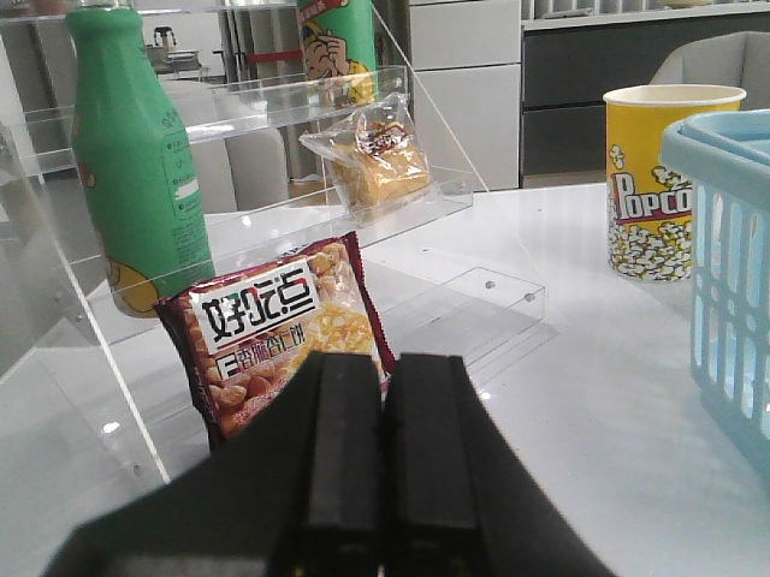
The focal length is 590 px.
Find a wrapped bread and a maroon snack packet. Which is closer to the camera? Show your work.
Wrapped bread: at (375, 164), depth ~ 48.7 cm
Maroon snack packet: at (284, 331), depth ~ 37.1 cm
Comparison: 37.1 < 48.7
Answer: maroon snack packet
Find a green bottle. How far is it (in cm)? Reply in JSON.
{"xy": [131, 168], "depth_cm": 34.1}
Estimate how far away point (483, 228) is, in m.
0.777
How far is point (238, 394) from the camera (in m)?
0.352
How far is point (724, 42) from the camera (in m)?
1.529
